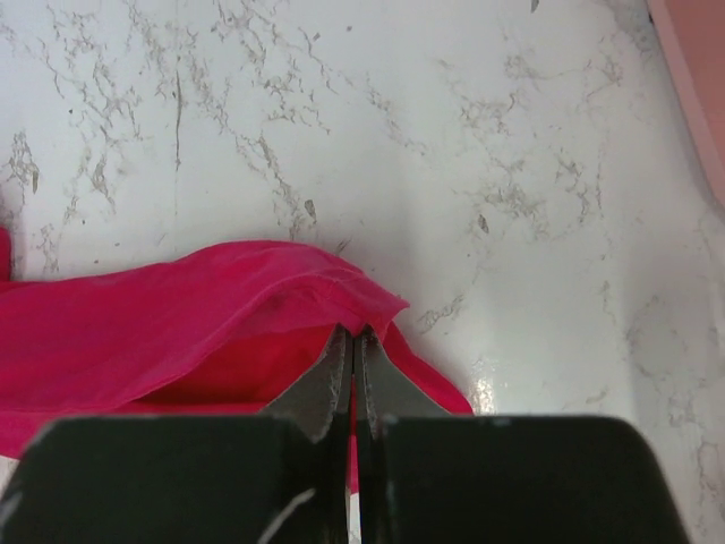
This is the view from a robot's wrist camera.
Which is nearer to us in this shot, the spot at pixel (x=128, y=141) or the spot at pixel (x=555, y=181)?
the spot at pixel (x=555, y=181)
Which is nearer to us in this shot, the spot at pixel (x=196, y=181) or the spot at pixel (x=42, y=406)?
the spot at pixel (x=42, y=406)
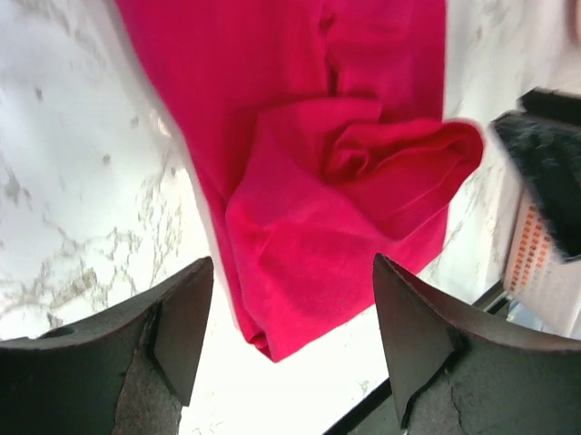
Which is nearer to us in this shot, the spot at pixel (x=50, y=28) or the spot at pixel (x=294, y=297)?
the spot at pixel (x=50, y=28)
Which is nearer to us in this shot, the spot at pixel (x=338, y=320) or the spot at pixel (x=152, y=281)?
the spot at pixel (x=152, y=281)
